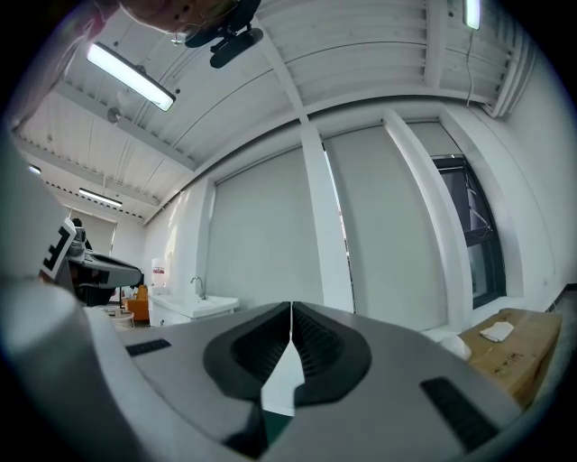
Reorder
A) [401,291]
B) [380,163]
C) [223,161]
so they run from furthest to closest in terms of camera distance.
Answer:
1. [223,161]
2. [380,163]
3. [401,291]

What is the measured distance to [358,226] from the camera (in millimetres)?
1073

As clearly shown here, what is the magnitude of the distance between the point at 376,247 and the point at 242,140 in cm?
193.1

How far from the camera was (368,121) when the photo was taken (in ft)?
3.837

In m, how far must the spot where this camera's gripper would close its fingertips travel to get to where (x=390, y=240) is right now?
1.163

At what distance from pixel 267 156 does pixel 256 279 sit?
5.025 ft

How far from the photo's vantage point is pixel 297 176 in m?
1.407

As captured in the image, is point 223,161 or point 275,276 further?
point 223,161

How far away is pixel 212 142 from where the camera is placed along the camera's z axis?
157.6 centimetres

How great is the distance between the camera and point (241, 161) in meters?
1.706

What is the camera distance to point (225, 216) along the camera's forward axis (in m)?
1.719

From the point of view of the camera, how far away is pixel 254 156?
165.3 cm

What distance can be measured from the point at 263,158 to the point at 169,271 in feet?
7.754

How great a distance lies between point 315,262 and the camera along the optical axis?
1.141 meters

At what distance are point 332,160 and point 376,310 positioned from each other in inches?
57.46

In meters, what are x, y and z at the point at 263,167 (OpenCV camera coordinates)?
(-0.344, -0.880, 1.650)

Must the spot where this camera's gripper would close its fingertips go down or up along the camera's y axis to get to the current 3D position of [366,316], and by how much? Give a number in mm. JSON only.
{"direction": "down", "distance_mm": 579}

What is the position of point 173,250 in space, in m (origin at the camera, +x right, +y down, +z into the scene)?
(-1.987, 0.264, 1.899)

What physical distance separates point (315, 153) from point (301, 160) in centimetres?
23.6

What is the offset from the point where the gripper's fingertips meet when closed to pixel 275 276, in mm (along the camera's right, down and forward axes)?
(-132, 342, 1147)

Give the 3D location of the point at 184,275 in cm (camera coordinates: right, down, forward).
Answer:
(-149.5, 57.6, 160.0)

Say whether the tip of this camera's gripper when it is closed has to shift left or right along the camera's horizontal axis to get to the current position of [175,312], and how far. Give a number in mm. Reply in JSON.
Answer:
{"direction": "left", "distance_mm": 939}

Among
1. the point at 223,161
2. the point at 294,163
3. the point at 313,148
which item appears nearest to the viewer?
the point at 313,148

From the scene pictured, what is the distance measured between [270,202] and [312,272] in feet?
2.845

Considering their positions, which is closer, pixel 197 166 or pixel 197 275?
pixel 197 275

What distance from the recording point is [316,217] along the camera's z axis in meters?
1.092

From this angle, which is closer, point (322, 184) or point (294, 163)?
point (322, 184)
